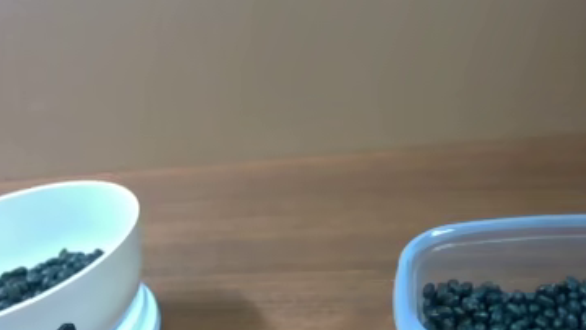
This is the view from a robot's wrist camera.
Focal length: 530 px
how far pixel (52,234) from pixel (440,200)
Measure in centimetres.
33.6
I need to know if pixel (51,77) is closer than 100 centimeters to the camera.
Yes.
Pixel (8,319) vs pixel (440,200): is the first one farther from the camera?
No.
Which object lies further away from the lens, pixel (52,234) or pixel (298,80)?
pixel (298,80)
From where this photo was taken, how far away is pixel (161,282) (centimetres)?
45.9
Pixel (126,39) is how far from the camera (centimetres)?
62.2
